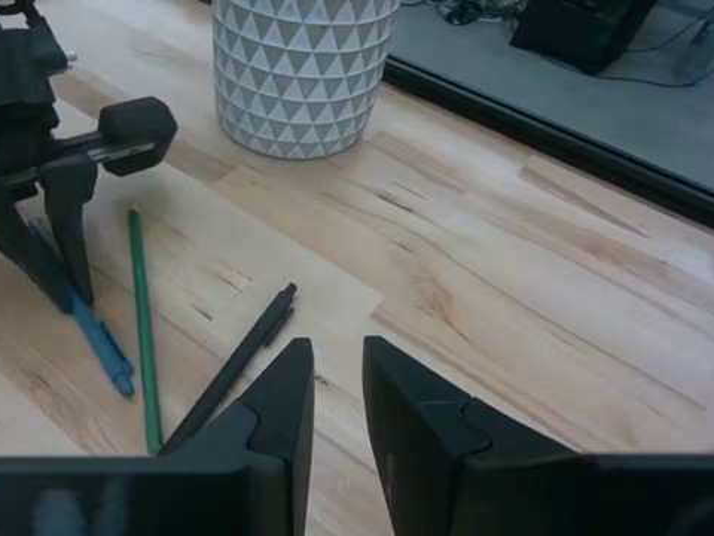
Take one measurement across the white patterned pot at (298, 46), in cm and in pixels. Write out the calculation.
True span: about 12.3 cm
Opposite edges: (214, 79), (380, 79)
Span in the image = 380 - 214 = 166 px
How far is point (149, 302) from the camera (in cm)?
28.7
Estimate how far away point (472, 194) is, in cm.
37.8
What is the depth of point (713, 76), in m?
2.506
